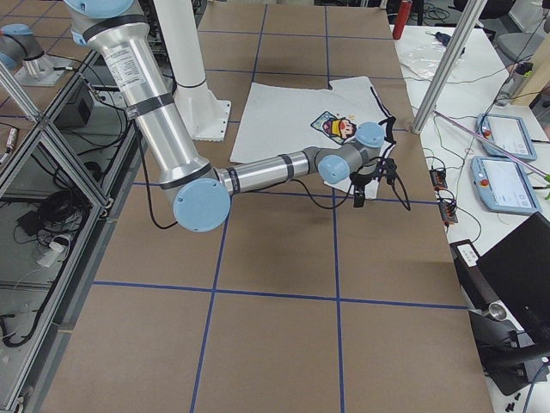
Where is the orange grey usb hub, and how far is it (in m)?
(438, 178), 1.379 m
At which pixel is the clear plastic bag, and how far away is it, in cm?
(424, 59), 197.1 cm
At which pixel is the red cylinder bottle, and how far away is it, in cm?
(403, 14), 198.2 cm
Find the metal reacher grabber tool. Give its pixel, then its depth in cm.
(473, 132), 155.9 cm
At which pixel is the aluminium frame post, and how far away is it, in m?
(450, 61), 1.140 m
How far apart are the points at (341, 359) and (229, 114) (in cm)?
111.9
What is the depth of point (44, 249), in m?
1.875
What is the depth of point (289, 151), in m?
1.375
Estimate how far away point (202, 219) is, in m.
0.655
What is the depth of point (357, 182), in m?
0.985
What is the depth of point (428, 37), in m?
2.129
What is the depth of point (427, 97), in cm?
128.9
